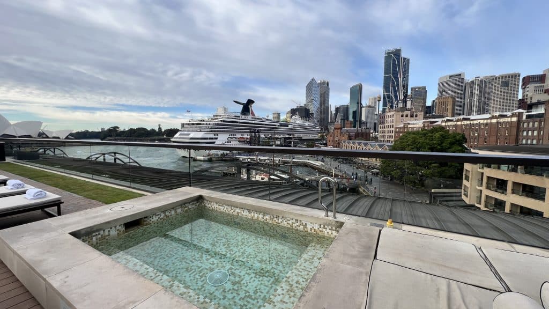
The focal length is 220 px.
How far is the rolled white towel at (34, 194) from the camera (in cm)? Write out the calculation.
Edge pixels: (25, 194), (46, 194)
Physical size ~ 27.2 cm
Size in pixels = 46 - 25 = 21 px
Distance from the camera = focal length * physical size / size in pixels = 220 * 27.2 / 21 = 285.0 cm
